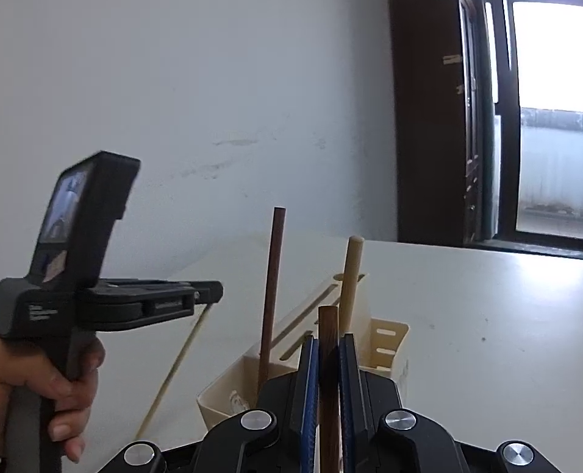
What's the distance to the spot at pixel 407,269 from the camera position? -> 0.74 metres
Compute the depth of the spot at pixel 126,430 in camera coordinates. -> 0.38 metres
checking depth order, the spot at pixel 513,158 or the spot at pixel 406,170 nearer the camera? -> the spot at pixel 406,170
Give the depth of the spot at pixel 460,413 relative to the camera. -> 0.35 metres
